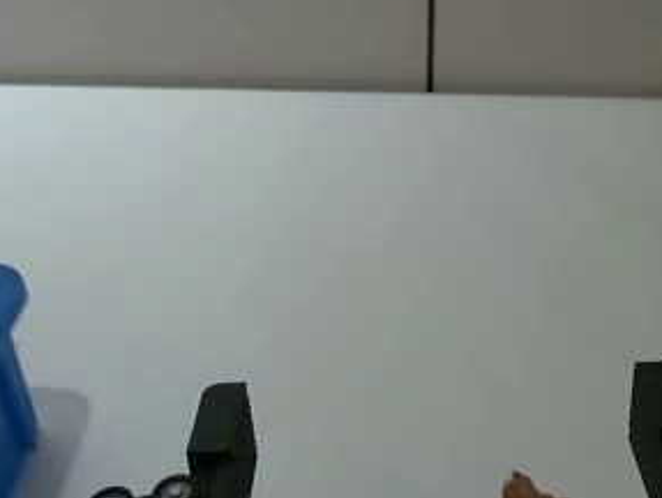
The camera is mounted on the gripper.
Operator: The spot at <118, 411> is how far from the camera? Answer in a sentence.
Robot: The spot at <118, 411> appears at a camera distance of 37.2 cm.
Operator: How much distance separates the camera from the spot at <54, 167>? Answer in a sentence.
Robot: The spot at <54, 167> lies at roughly 49.9 cm from the camera.
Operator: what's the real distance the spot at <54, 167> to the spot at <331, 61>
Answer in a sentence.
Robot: The segment joining the spot at <54, 167> and the spot at <331, 61> has a length of 17.0 cm.
